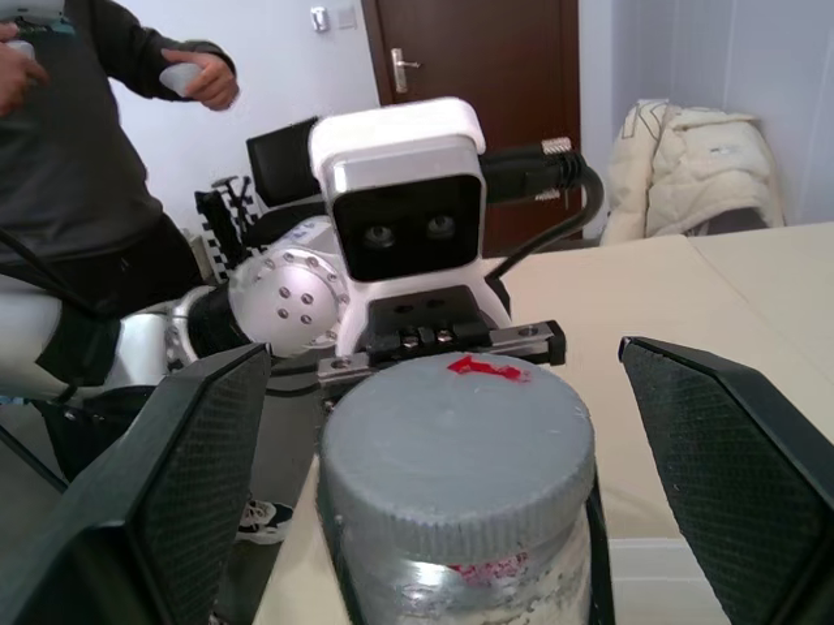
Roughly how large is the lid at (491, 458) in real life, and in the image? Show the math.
Actual span ≈ 4.4 cm
Edges: (322, 458), (593, 458)
Apparent span = 593 - 322 = 271 px
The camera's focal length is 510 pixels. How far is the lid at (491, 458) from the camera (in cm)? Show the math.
Depth = focal length * actual span / apparent span = 510 * 4.4 / 271 = 8.3 cm
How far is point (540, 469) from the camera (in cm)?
7.7
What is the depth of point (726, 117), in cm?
109.3
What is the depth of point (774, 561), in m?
0.062
